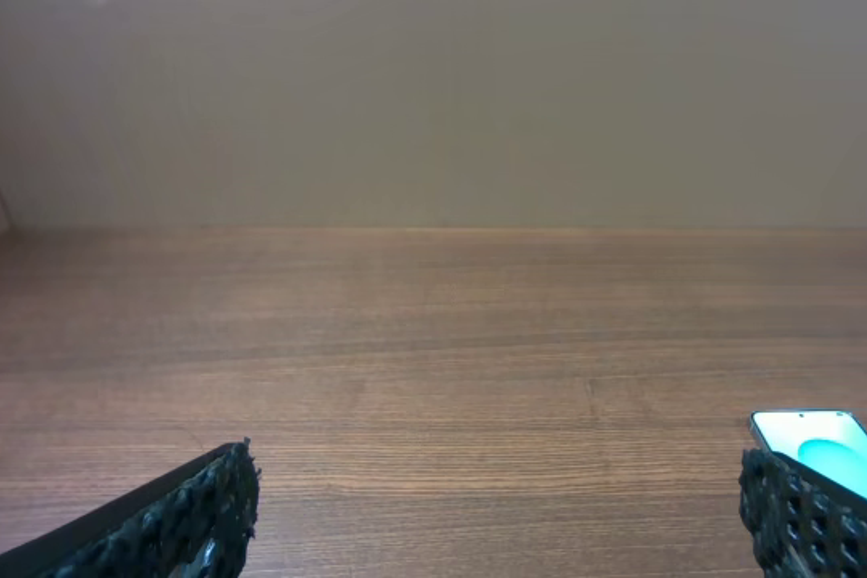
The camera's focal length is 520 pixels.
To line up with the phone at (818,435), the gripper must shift right.
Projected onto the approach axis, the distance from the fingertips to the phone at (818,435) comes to 18.5 centimetres.
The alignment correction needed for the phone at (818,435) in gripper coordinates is 19.7 centimetres right and 15.6 centimetres down.
